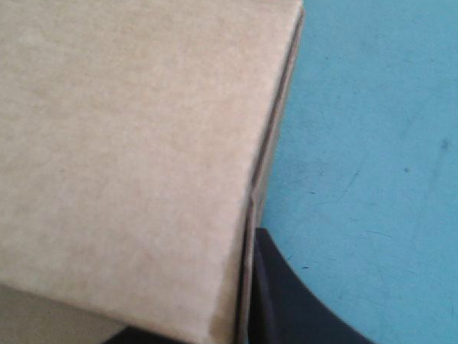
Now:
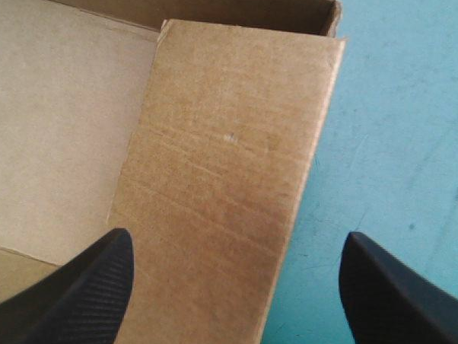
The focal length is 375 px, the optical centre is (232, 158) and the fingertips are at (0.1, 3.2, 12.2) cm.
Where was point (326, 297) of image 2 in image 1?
[333, 231]
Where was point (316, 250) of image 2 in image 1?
[322, 189]
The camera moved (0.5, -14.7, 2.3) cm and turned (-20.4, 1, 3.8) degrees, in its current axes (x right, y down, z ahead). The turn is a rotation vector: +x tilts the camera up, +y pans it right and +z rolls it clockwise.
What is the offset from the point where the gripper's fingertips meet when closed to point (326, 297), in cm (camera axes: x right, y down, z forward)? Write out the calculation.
Match in image 1: (333, 231)
Lens distortion: small
Corrected for the turn = (333, 231) rotated by (20.4, -1, -3.8) degrees = (326, 89)
Disparity in y = 89 − 297 = -208 px
Pixels from centre = 89 − 158 = -69 px
Depth = (focal length × move down − pixels from centre × move ahead) ÷ disparity = (375 × (-14.7) − (-69) × 2.3) ÷ (-208) = (-5512.5 − (-158.7)) ÷ (-208) = -5353.8 ÷ (-208) = 25.7 cm
Right of the camera = (x − centre x) × depth ÷ focal length = (326 − 232) × 25.7 ÷ 375 = 6.4 cm
Down from the camera = (y − centre y) × depth ÷ focal length = (297 − 158) × 25.7 ÷ 375 = 9.5 cm
From the fingertips = (right, down, depth) − fingertips = (6.4, 9.5, 25.7) − (0.1, 3.2, 12.2) = (6.3, 6.3, 13.5) cm
Would the fingertips close on that exact spot? no
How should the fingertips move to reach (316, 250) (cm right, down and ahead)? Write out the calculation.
Match in image 1: (322, 189)
Lens distortion: small
Corrected for the turn = (322, 189) rotated by (20.4, -1, -3.8) degrees = (316, 47)
Disparity in y = 47 − 250 = -203 px
Pixels from centre = 47 − 158 = -111 px
Depth = (focal length × move down − pixels from centre × move ahead) ÷ disparity = (375 × (-14.7) − (-111) × 2.3) ÷ (-203) = (-5512.5 − (-255.3)) ÷ (-203) = -5257.2 ÷ (-203) = 25.9 cm
Right of the camera = (x − centre x) × depth ÷ focal length = (316 − 232) × 25.9 ÷ 375 = 5.8 cm
Down from the camera = (y − centre y) × depth ÷ focal length = (250 − 158) × 25.9 ÷ 375 = 6.4 cm
From the fingertips = (right, down, depth) − fingertips = (5.8, 6.4, 25.9) − (0.1, 3.2, 12.2) = (5.7, 3.2, 13.7) cm
Would the fingertips close on that exact spot? no
